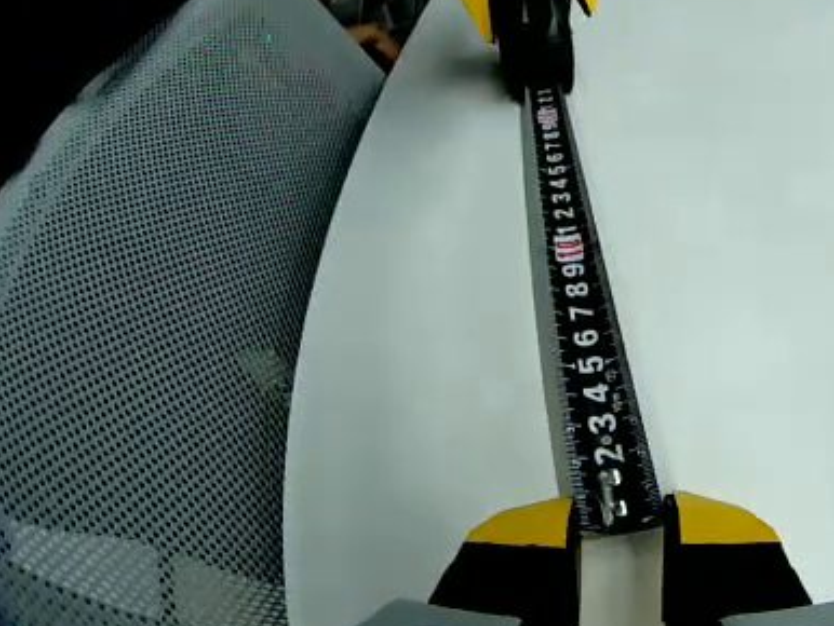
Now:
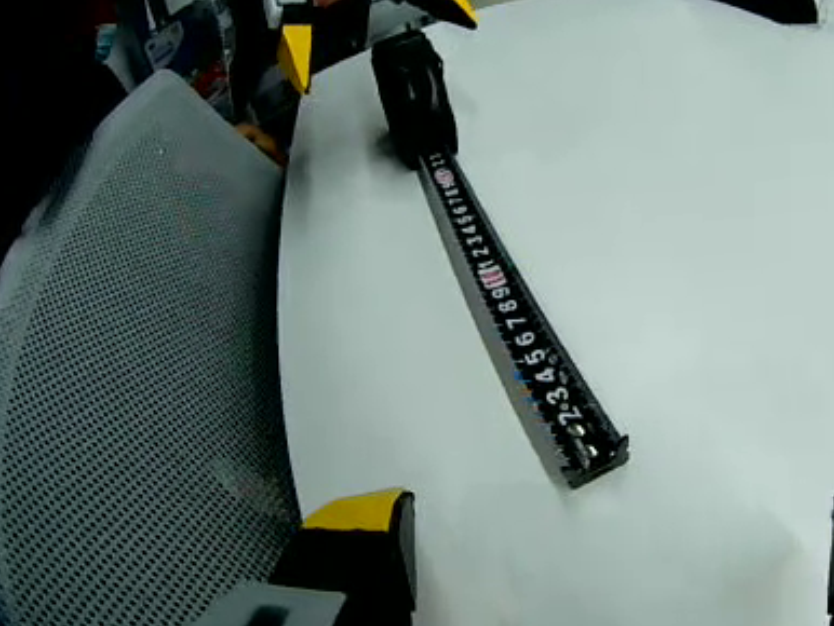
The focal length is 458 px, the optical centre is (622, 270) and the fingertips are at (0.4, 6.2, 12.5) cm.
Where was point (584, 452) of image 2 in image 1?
[611, 504]
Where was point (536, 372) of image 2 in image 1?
[587, 385]
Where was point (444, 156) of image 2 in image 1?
[554, 93]
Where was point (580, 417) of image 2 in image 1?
[621, 461]
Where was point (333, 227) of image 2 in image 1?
[418, 147]
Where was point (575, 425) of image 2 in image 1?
[612, 468]
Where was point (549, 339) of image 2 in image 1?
[614, 348]
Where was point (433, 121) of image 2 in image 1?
[549, 53]
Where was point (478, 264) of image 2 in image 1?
[557, 229]
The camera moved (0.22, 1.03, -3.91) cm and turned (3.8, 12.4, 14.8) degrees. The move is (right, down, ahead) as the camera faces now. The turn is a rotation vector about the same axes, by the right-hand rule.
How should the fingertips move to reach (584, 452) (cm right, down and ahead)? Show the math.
Same point in image 1: (611, 504)
Lens distortion: large, but it mostly cancels out here
Without the rotation = (611, 504) rotated by (-3.8, -12.4, -14.8) degrees = (577, 555)
Shift in y = 555 - 452 = 103 px
Pixels from centre = 555 - 270 = 285 px
Depth = (focal length · move down - pixels from centre · move ahead) / shift = (458 · 1.03 - 285 · (-3.91)) / 103 = (471.74 - (-1114.35)) / 103 = 1586.09 / 103 = 15.4 cm
Right of the camera ≈ -1.3 cm
Down from the camera ≈ 6.4 cm
From the fingertips = (right, down, depth) - fingertips = (-1.3, 6.4, 15.4) - (0.4, 6.2, 12.5) = (-1.7, 0.2, 2.9) cm
Between the fingers? no
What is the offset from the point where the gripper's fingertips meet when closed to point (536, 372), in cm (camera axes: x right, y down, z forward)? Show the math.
Same point in image 1: (587, 385)
Lens distortion: small
Without the rotation = (587, 385) rotated by (-3.8, -12.4, -14.8) degrees = (520, 441)
Shift in y = 441 - 372 = 69 px
Pixels from centre = 441 - 270 = 171 px
Depth = (focal length · move down - pixels from centre · move ahead) / shift = (458 · 1.03 - 171 · (-3.91)) / 69 = (471.74 - (-668.61)) / 69 = 1140.35 / 69 = 16.5 cm
Right of the camera ≈ -3.2 cm
Down from the camera ≈ 3.8 cm
From the fingertips = (right, down, depth) - fingertips = (-3.2, 3.8, 16.5) - (0.4, 6.2, 12.5) = (-3.6, -2.4, 4.0) cm
Between the fingers? no
